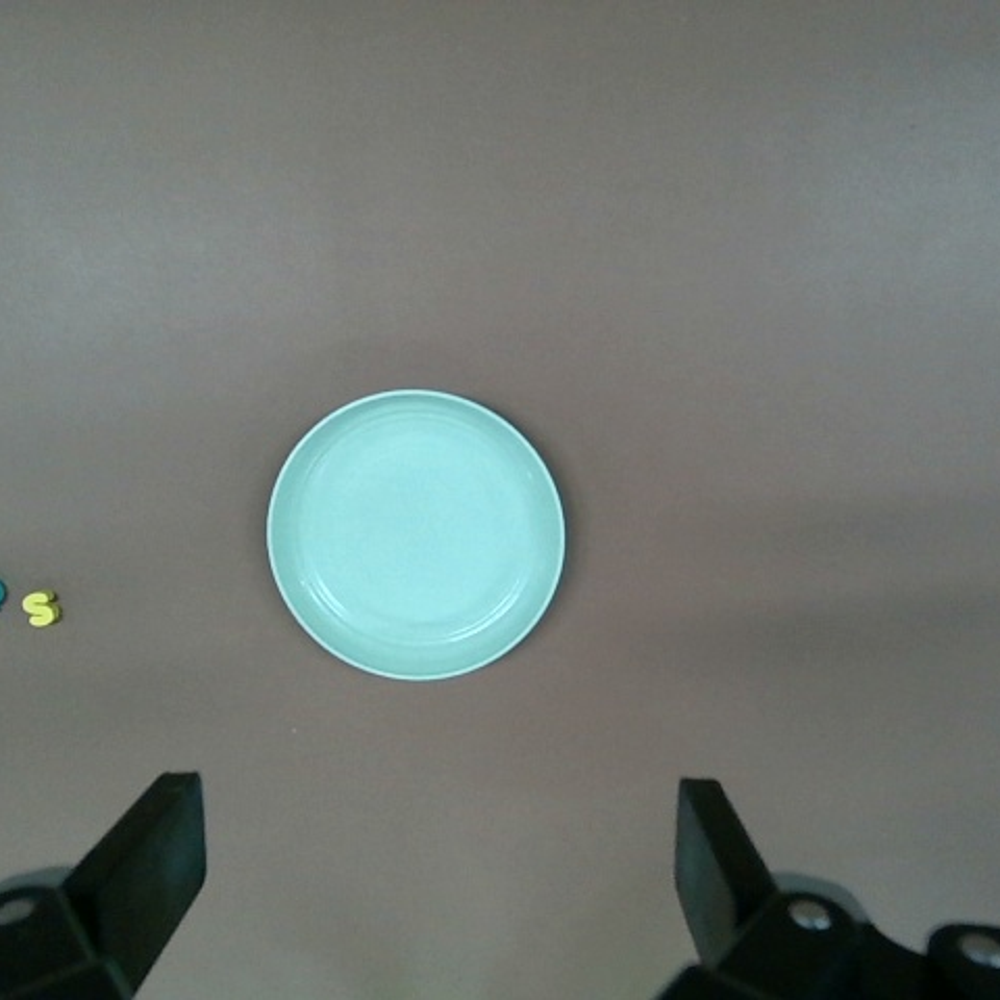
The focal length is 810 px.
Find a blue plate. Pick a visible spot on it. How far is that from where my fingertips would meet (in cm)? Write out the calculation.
Where the fingertips would meet: at (447, 796), depth ≈ 16.4 cm
Blue plate: at (415, 509), depth ≈ 55.4 cm
Ahead = object depth - fingertip depth = 55.4 - 16.4 = 39.0 cm
Right of the fingertips ≈ -4.8 cm
Down from the fingertips ≈ -5.6 cm
Straight-line distance = √(ahead² + right² + down²) = √(39.0² + (-4.8)² + (-5.6)²) = 39.7 cm
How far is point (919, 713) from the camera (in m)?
0.580
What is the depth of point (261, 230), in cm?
52.7
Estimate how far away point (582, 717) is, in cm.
58.5
